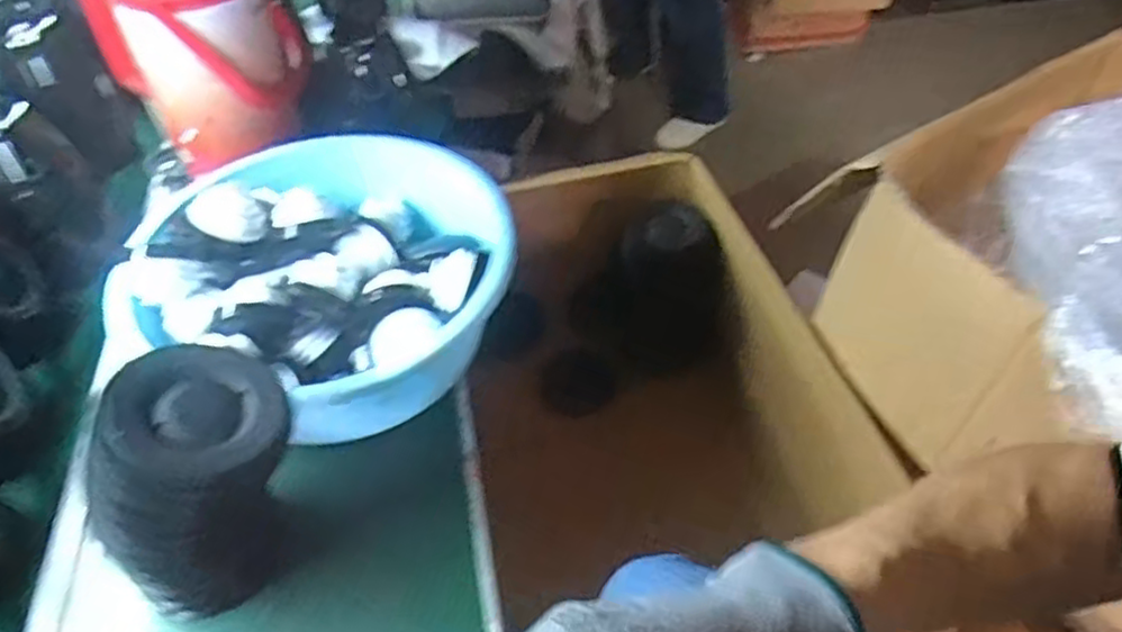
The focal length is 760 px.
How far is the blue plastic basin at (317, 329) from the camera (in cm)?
74.8
